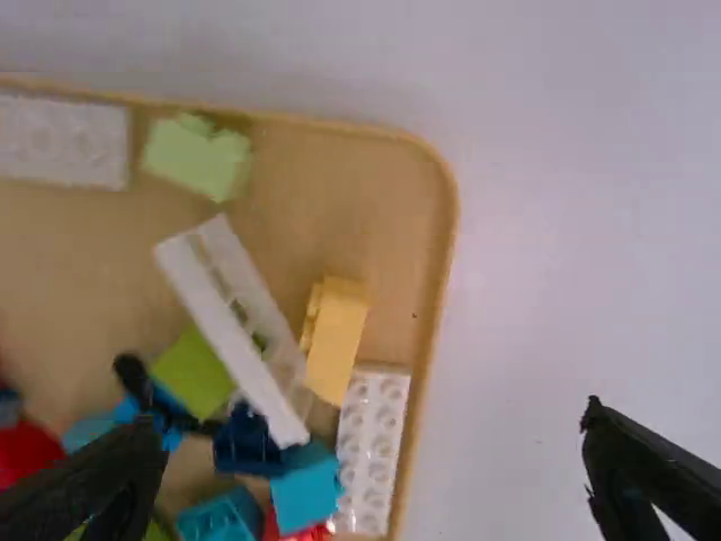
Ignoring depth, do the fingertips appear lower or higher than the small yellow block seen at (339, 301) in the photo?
The fingertips are lower in the photo.

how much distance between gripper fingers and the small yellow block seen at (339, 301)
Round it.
0.09 m, roughly.

